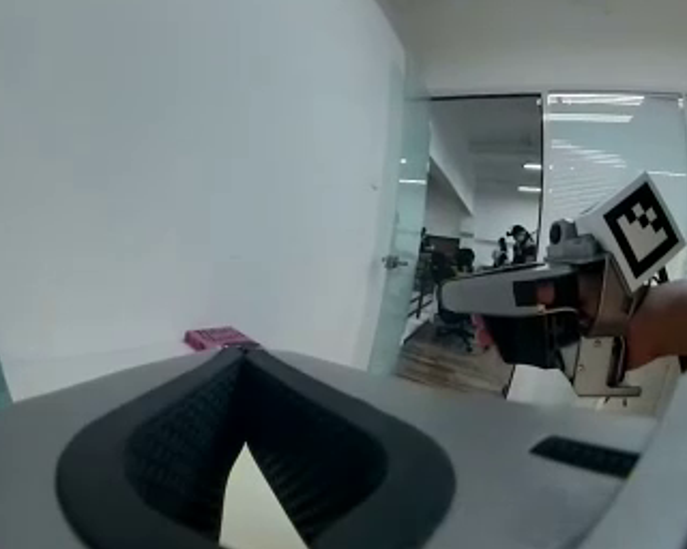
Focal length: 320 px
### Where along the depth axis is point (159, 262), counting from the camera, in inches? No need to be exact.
29

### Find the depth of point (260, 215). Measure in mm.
1029

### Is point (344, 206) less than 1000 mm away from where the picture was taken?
No.

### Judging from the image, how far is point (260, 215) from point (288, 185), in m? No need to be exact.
0.18

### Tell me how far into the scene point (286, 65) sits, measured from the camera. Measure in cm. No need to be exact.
96

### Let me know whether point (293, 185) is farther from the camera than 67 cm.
Yes.

